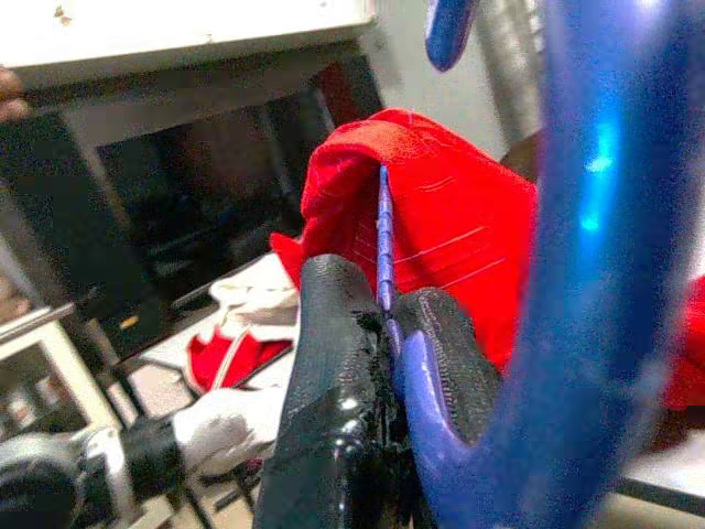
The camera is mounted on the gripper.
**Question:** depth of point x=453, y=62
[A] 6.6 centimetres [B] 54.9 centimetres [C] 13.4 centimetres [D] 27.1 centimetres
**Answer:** C

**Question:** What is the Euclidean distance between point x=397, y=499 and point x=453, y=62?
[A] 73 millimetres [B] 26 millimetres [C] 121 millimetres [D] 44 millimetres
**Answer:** C

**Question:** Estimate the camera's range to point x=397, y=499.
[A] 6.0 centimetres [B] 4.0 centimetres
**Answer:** A

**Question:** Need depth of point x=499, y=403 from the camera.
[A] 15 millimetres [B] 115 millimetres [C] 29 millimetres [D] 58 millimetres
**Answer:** D

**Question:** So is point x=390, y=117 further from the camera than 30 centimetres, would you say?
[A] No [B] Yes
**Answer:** A

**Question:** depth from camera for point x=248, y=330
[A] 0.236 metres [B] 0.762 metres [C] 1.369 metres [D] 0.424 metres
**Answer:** B

